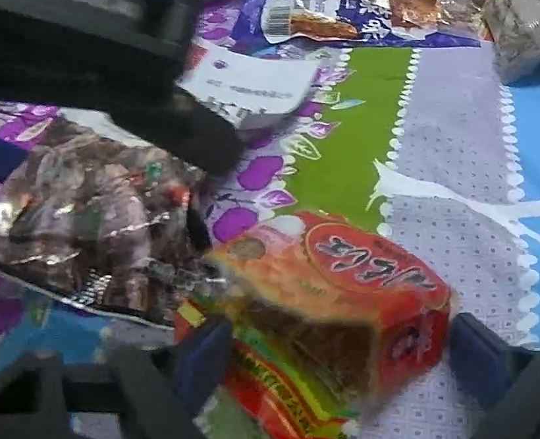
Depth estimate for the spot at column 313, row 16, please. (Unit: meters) ~0.34 meters
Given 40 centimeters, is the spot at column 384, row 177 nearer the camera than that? yes
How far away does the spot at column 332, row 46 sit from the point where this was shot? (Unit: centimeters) ~34 centimeters
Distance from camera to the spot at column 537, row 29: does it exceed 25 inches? no
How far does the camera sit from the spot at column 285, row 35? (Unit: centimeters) ~35 centimeters
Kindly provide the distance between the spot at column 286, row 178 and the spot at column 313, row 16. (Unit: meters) ~0.18 meters
